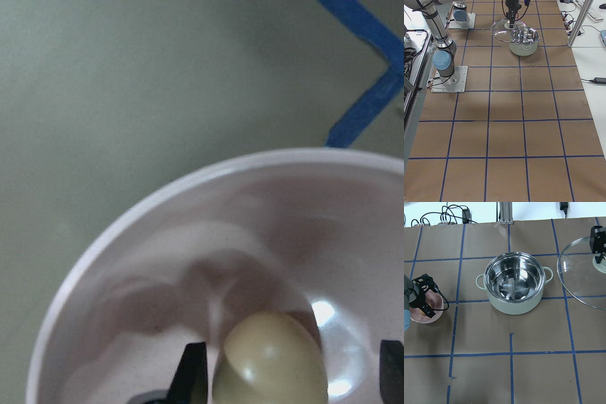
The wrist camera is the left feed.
Q: how far are the fingertips from the light-brown egg at [268, 378], in metres? Format: JSON

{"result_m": 0.026}

